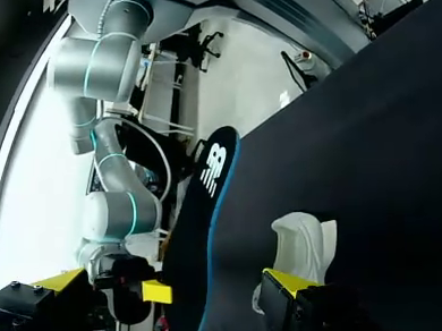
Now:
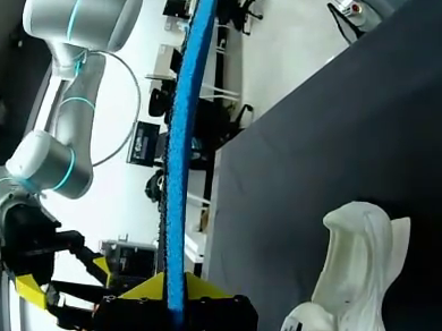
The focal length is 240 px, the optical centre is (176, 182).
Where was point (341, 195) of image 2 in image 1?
[282, 209]
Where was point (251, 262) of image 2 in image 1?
[217, 274]
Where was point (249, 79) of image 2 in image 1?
[205, 115]
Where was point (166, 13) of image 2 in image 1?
hidden
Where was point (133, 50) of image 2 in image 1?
hidden
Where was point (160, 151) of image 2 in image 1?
hidden
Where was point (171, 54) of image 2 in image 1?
[131, 90]
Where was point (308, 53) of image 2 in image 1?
[261, 91]
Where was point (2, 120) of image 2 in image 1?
out of view
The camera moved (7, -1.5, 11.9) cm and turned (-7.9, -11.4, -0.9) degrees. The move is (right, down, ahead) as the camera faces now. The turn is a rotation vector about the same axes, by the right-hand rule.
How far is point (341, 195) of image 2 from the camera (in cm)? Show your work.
In image 1: (282, 209)
Lens distortion: too large to triangulate
Depth by eye ≈ 32.4 cm
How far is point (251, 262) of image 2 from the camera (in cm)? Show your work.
In image 1: (217, 274)
Lens distortion: too large to triangulate
Depth by eye ≈ 58.3 cm
